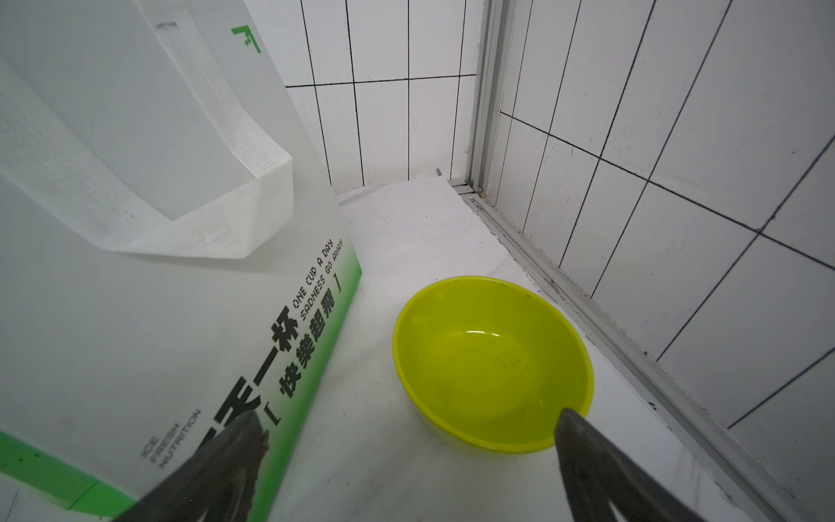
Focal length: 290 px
Q: Give the straight-line distance between the yellow-green bowl seen at (491, 356) and the tool tip. Use centimeters. Digits only.
A: 13.8
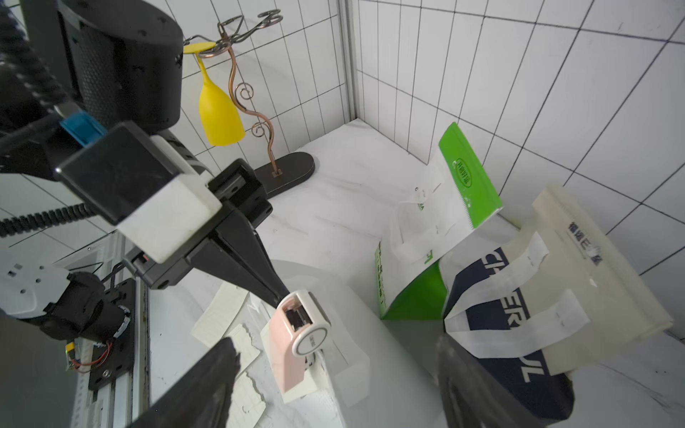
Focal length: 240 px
Q: Give the straight-line distance between the pink stapler seen at (298, 324) and the tool tip. Use centimeters. Digits only.
A: 5.3
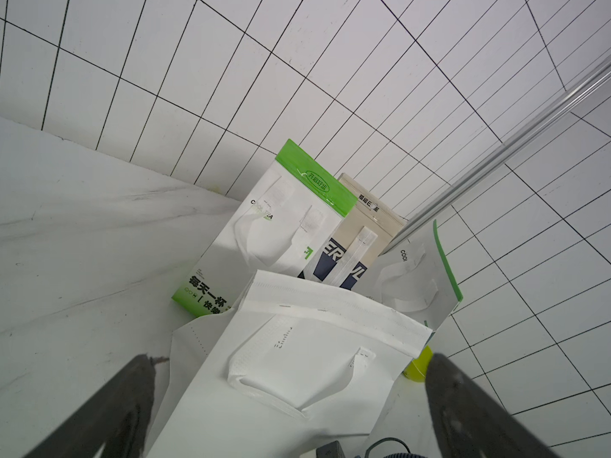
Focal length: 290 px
Q: Give the straight-line distance between the white bag seen at (309, 356) and the tool tip. Use centimeters. Digits only.
A: 20.5
